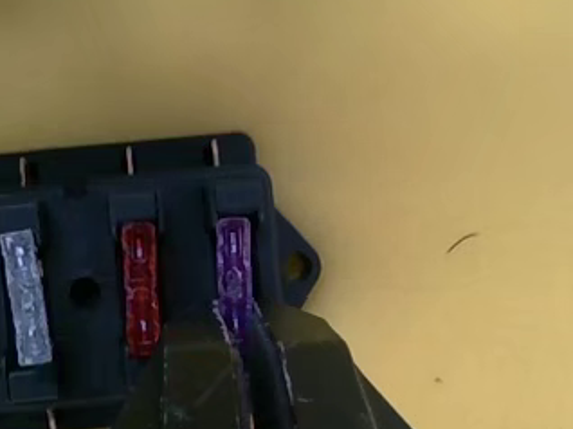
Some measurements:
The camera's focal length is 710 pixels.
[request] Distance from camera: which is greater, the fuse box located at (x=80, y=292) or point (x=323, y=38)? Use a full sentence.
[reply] In terms of distance to the camera, between the fuse box located at (x=80, y=292) and point (x=323, y=38) the larger belongs to point (x=323, y=38).
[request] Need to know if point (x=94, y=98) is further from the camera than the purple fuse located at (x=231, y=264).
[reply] Yep.
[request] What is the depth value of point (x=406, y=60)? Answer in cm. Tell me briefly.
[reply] The camera is separated from point (x=406, y=60) by 14cm.
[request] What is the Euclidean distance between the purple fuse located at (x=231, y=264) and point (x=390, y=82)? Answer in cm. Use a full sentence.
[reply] In the real scene, the purple fuse located at (x=231, y=264) and point (x=390, y=82) are separated by 5cm, point to point.
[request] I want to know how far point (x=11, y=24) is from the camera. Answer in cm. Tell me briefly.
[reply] In camera coordinates, point (x=11, y=24) has a depth of 13cm.
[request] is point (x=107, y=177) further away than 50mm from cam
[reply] Yep.
